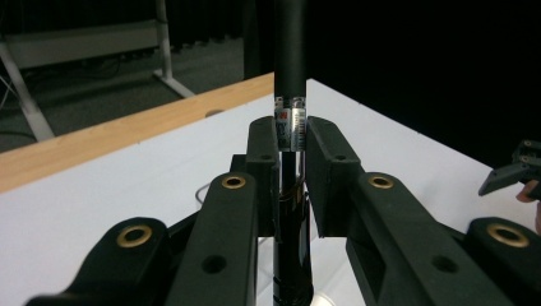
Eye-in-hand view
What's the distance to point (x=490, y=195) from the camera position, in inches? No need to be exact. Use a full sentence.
The z-distance from the camera to point (x=490, y=195) is 16 in.
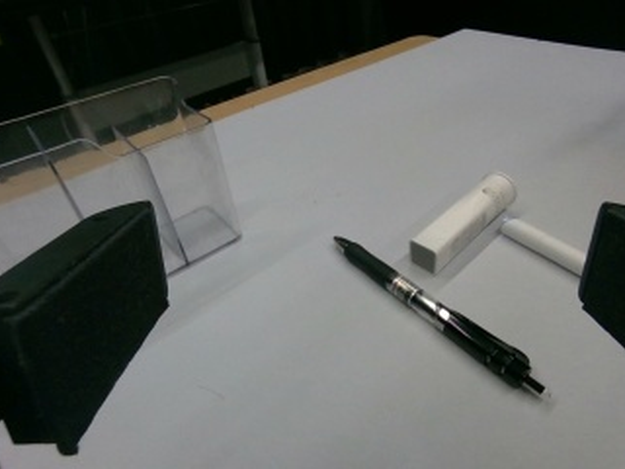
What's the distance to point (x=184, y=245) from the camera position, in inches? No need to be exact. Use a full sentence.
The z-distance from the camera to point (x=184, y=245) is 11 in.
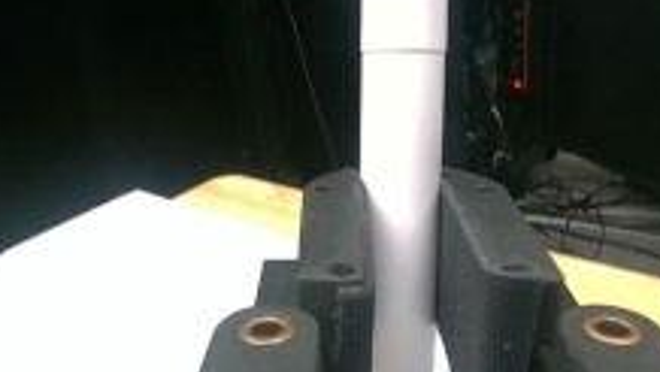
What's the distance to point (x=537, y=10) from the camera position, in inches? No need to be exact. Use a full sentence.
The z-distance from the camera to point (x=537, y=10) is 72 in.
